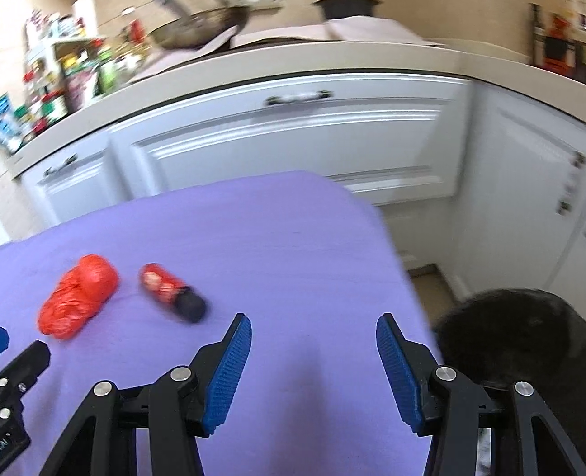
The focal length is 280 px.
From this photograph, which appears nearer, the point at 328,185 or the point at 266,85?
the point at 328,185

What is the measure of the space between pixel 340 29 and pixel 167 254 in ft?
1.887

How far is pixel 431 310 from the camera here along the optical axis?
0.812 meters

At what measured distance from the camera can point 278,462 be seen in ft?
0.353

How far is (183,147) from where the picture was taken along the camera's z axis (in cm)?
50.7

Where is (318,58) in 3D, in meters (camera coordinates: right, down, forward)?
(0.041, -0.346, 0.456)

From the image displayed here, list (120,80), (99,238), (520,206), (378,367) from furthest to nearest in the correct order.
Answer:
1. (120,80)
2. (520,206)
3. (99,238)
4. (378,367)

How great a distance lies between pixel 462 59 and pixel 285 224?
23.16 inches

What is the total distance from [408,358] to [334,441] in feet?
0.243

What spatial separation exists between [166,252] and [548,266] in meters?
0.630

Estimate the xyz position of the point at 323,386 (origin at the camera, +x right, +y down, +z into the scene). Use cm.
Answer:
(1.6, 8.3, 13.9)

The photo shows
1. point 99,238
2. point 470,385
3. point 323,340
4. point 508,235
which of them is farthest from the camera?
point 508,235

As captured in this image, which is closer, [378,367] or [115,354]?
[378,367]

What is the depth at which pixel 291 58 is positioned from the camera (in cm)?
45.3

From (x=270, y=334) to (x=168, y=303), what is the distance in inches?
3.17

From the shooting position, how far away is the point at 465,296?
69.4 cm

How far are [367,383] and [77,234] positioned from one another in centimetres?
42.0

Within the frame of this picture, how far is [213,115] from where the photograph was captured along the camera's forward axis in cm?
47.6

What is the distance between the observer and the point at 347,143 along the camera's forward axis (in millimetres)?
542

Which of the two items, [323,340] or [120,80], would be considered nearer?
[323,340]

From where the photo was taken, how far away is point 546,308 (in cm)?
21.9

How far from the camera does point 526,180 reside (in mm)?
401

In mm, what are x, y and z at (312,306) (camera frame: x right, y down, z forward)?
(13, 47, 187)
